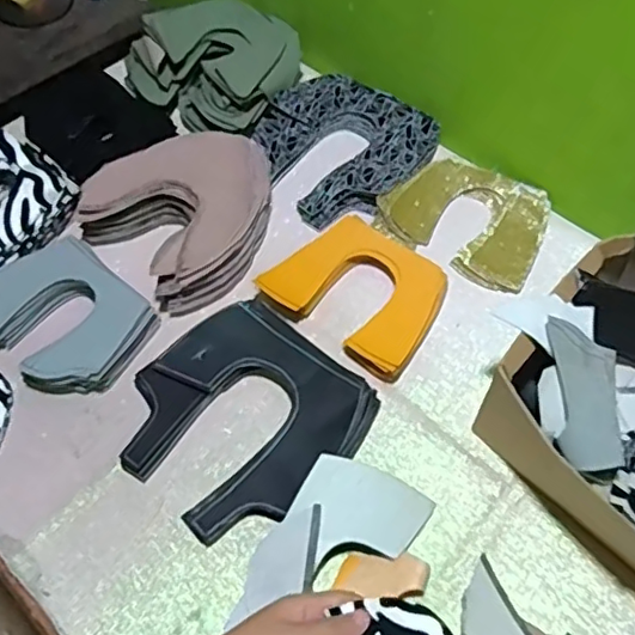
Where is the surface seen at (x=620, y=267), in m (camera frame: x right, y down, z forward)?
(0.267, -0.045, 0.606)

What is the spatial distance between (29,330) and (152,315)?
0.405 feet

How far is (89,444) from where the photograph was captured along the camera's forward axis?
0.608 metres

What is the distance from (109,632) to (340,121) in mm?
555

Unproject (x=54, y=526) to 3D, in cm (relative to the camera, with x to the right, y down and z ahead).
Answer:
(-21.0, 16.7, 56.8)

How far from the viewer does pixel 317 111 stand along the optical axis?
2.581ft

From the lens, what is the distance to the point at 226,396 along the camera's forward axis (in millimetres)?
619

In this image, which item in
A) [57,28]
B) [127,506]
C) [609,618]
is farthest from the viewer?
[57,28]

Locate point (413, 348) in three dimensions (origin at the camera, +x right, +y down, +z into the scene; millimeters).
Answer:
(88, 28, 636)

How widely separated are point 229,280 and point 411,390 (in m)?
0.208

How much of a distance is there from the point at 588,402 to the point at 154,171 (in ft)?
1.525

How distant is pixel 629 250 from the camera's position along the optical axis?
0.578 metres

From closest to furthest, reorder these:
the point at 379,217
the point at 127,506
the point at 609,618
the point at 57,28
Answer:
1. the point at 609,618
2. the point at 127,506
3. the point at 379,217
4. the point at 57,28

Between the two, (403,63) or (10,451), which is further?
(403,63)

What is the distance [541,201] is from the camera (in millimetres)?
709

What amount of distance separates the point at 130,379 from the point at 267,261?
178 millimetres

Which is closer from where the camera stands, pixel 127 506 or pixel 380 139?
pixel 127 506

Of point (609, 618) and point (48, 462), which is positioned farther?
point (48, 462)

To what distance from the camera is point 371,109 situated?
0.781 meters

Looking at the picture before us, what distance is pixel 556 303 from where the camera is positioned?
0.543 m

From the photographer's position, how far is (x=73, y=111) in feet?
2.613

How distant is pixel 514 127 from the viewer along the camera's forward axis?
705mm
